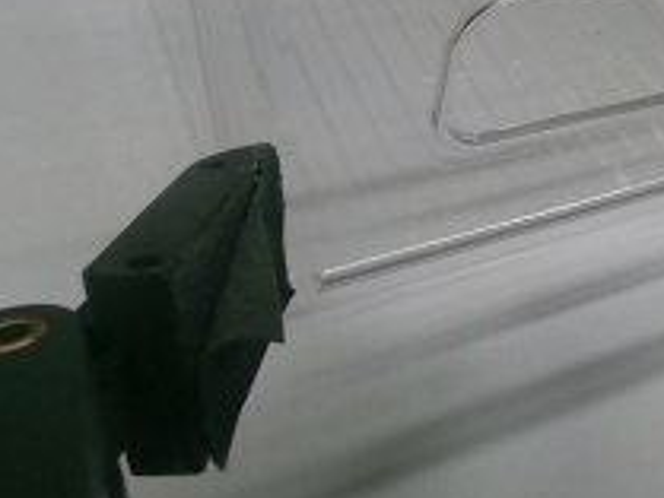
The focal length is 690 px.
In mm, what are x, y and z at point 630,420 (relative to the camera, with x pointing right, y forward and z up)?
(61, 133, -35)

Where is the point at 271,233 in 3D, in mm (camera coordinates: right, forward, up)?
(-8, 100, 2)

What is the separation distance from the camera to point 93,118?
0.176 meters

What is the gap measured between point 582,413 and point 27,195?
4.99 inches

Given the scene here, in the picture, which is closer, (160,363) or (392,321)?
(160,363)

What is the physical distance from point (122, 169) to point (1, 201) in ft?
0.080

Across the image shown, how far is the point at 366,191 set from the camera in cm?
16.3

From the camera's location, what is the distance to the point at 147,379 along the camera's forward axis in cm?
7.8

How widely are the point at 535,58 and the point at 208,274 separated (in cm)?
14.5

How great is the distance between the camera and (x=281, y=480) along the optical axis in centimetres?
12.8

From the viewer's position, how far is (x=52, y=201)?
0.529ft

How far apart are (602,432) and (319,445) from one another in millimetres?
56

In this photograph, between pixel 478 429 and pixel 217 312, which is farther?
pixel 478 429

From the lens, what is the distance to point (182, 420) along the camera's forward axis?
79 millimetres

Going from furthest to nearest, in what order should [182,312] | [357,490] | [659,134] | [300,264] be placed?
[659,134], [300,264], [357,490], [182,312]

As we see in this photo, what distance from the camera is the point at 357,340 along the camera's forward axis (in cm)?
14.3

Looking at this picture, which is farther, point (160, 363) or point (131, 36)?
point (131, 36)

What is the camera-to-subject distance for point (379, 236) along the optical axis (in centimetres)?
15.6

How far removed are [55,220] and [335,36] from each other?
8.5 centimetres

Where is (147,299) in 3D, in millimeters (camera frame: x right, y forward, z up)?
(-18, 75, -5)

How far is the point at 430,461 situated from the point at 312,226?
58 mm

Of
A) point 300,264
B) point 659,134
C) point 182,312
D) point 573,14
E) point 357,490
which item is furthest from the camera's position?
point 573,14

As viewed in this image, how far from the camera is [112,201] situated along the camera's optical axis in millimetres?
161
